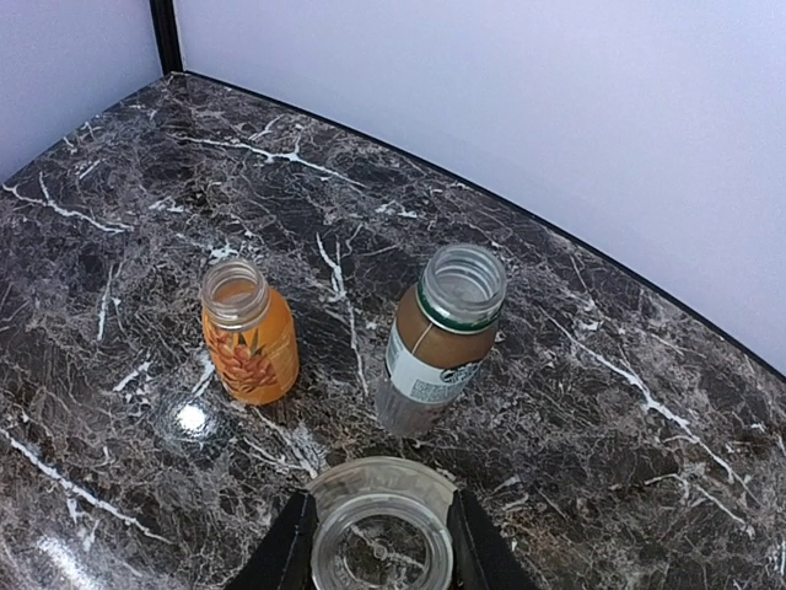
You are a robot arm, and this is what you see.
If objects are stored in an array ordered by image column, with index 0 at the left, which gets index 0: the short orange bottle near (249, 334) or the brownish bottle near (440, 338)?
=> the short orange bottle
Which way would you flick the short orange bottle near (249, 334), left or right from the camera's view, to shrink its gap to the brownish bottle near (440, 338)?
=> right
